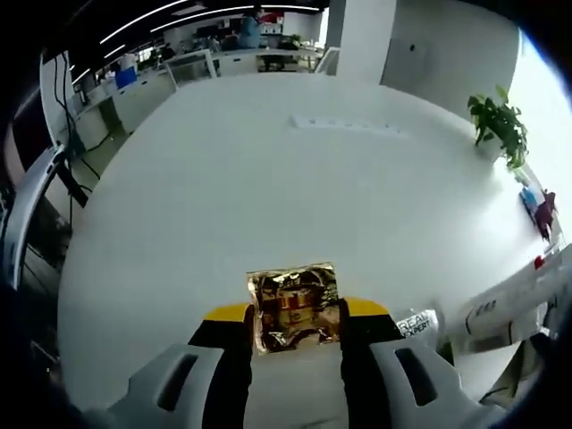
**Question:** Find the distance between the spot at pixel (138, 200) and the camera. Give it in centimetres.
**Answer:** About 22.4 cm

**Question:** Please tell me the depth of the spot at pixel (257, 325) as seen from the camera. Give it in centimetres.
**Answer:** About 10.7 cm

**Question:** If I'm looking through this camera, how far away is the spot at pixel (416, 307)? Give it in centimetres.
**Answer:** About 15.1 cm

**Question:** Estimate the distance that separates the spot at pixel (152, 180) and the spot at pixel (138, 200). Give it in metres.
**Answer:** About 0.043 m

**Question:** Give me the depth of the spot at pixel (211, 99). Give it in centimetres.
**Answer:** About 46.3 cm

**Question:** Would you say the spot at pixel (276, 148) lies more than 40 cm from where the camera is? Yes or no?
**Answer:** No

